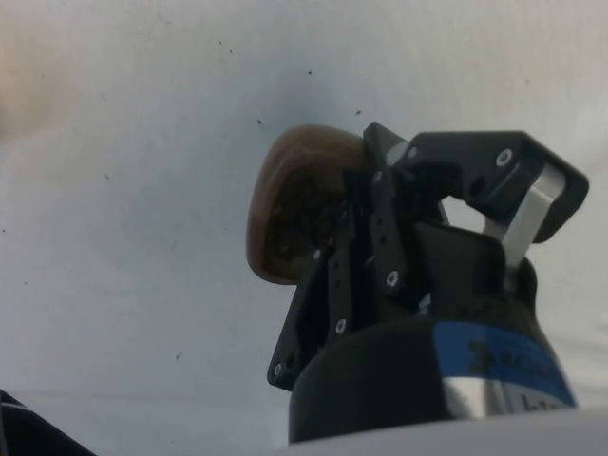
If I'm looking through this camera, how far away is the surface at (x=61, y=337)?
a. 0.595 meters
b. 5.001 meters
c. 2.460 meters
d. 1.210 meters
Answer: a
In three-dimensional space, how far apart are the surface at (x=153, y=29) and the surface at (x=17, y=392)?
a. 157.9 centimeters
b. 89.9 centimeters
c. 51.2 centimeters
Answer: c
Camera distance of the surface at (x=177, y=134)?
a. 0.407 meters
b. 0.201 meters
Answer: a
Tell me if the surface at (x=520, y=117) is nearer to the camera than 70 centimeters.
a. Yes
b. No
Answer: a
